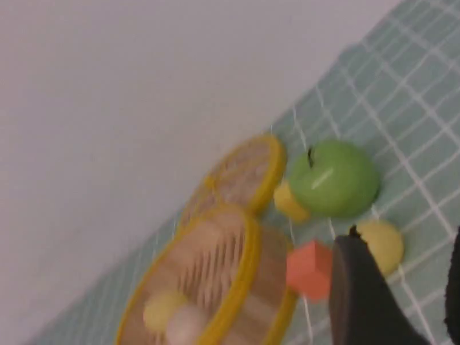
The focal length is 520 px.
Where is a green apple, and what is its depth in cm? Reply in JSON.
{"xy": [333, 177], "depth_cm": 48.0}
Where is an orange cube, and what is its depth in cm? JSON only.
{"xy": [310, 258], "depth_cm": 45.8}
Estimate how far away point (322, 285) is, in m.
0.46
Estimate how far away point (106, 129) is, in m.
0.83
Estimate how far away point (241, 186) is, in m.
0.75
